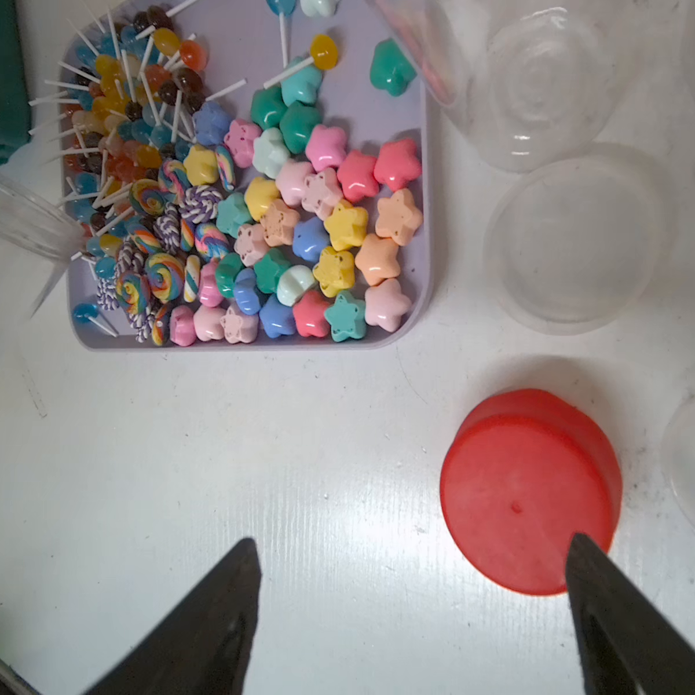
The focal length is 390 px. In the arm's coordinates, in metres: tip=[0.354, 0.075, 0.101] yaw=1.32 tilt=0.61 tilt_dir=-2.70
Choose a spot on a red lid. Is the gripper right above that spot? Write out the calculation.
Red lid: pixel (517, 481)
Spot straight below the gripper: (470, 477)
Gap right in the image ≈ 0.017 m
Gap up in the image ≈ 0.001 m
Image right, in the arm's axes = (cos(yaw), sin(yaw)) = (cos(1.32), sin(1.32)) = (0.248, 0.969)
Image up, in the arm's axes = (-sin(yaw), cos(yaw)) = (-0.969, 0.248)
Move = gap right × image right + gap up × image up = 0.017 × (0.248, 0.969) + 0.001 × (-0.969, 0.248) = (0.003, 0.017) m
Target = tip + move = (0.354, 0.075) + (0.003, 0.017) = (0.357, 0.092) m
Distance to move = √(0.003² + 0.017²) = 0.017 m
Lined up (within 0.02 m)? 0.017 < 0.02, so yes
